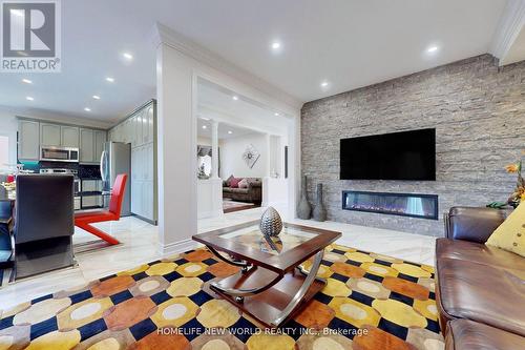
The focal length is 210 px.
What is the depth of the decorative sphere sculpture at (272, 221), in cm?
173.2
